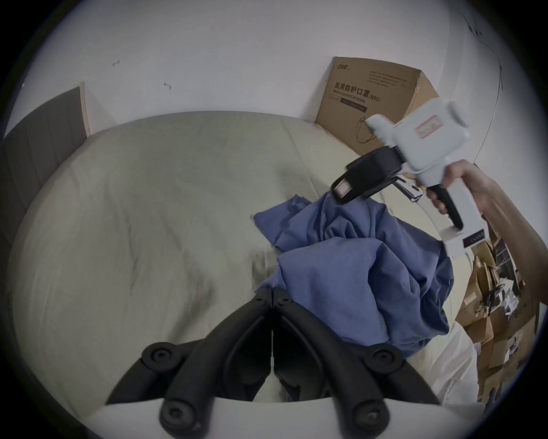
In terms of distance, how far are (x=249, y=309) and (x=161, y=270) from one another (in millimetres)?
146

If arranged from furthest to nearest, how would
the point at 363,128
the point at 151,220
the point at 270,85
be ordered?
the point at 270,85 > the point at 363,128 > the point at 151,220

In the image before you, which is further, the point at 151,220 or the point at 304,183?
the point at 304,183

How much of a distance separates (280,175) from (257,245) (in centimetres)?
19.0

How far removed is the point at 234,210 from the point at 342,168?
14.89 inches

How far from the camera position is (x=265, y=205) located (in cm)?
27.0

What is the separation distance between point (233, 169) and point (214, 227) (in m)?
0.161

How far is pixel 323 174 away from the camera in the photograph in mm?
398

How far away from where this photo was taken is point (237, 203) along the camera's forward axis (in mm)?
262

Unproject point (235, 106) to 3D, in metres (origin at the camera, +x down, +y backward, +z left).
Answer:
(-0.639, -0.753, 0.220)

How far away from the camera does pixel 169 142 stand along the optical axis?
378 millimetres

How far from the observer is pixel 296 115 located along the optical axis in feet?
2.937

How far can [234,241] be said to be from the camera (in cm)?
21.1

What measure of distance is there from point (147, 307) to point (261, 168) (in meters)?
0.329

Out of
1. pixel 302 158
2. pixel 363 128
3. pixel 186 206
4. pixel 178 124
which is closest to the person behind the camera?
pixel 186 206

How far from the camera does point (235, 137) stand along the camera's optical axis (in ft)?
1.497

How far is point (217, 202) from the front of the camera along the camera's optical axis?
0.254 metres

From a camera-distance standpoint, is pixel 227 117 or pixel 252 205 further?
pixel 227 117

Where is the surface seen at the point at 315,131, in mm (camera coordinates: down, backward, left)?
(-450, -725, -210)

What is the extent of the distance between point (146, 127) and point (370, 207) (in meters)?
0.801

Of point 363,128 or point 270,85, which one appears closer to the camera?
point 363,128

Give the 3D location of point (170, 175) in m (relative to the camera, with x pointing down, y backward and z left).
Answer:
(-0.091, -0.279, 0.210)

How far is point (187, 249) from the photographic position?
0.187 metres
